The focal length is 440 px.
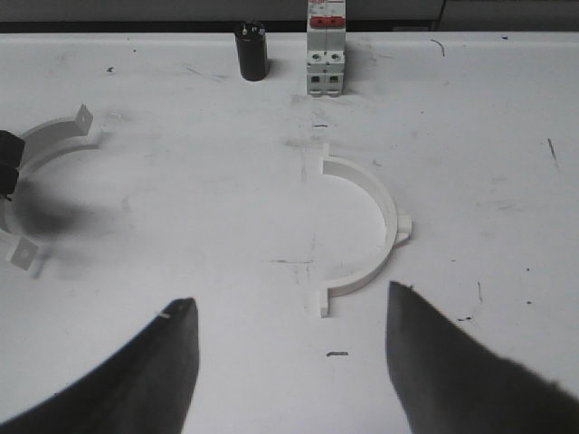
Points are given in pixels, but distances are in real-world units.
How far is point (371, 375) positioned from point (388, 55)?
0.328m

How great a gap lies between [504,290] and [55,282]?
0.350m

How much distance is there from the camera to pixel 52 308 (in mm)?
348

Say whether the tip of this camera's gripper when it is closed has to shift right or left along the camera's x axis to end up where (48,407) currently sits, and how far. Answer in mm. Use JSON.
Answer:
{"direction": "left", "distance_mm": 40}

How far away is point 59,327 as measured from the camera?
1.116 ft

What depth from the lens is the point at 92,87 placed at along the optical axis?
1.546 ft

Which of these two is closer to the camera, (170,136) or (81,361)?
(81,361)

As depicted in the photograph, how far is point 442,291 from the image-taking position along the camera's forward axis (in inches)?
13.49

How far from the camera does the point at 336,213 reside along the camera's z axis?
38.2cm

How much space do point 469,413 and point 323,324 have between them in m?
0.269

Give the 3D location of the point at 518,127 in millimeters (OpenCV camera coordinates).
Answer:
(218, -74, 421)

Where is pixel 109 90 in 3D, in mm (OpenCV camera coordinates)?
(-184, -121, 468)

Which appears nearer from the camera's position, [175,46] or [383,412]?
[383,412]

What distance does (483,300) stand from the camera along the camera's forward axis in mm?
338

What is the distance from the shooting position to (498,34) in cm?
48.4

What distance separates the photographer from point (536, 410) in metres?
0.064

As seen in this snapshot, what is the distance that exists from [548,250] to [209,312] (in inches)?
10.69

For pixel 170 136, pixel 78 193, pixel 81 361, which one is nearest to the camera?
pixel 81 361

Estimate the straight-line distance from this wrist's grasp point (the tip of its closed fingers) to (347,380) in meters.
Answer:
0.219

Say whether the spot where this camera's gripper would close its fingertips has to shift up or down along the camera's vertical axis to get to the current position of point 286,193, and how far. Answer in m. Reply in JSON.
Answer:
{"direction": "up", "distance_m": 0.043}

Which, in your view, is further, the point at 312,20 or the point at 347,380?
the point at 312,20

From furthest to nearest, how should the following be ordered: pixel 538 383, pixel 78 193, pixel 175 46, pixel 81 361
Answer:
pixel 175 46 > pixel 78 193 > pixel 81 361 > pixel 538 383

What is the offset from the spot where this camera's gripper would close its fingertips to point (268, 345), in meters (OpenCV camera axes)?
(-0.017, 0.070, 0.211)

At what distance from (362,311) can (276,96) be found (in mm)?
235

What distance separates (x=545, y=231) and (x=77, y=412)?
38.4 cm

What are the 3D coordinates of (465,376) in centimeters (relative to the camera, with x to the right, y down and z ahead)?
(3.0, 2.8, 7.5)

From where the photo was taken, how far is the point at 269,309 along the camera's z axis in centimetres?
34.1
